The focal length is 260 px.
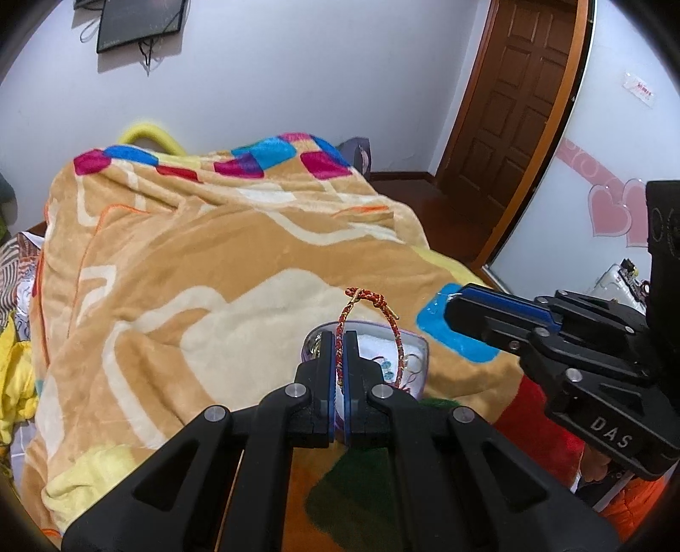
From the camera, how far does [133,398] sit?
5.35 inches

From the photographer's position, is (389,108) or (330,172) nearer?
(330,172)

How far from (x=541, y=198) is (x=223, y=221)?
45.99 inches

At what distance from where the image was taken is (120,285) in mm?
209

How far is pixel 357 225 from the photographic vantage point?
41.1 cm

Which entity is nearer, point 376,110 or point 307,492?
point 307,492

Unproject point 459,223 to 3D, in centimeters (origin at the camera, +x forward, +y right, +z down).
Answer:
(168.4, 83.4, -35.0)

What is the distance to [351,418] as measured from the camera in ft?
0.23

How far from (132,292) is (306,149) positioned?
54.6 cm

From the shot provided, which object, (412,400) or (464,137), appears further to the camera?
(464,137)

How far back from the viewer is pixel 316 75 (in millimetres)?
1070

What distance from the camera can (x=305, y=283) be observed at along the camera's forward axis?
268 millimetres

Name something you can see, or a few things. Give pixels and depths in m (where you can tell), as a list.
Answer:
- bracelet (392, 329)
- blanket (179, 263): 0.234 m
- tin (419, 346): 0.201 m

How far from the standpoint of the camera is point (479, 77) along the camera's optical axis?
4.270 feet

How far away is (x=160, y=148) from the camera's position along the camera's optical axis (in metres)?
0.91

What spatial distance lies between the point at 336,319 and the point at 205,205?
256mm

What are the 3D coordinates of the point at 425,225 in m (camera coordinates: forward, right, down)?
(1.565, 0.532, -0.304)

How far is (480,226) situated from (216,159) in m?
1.78
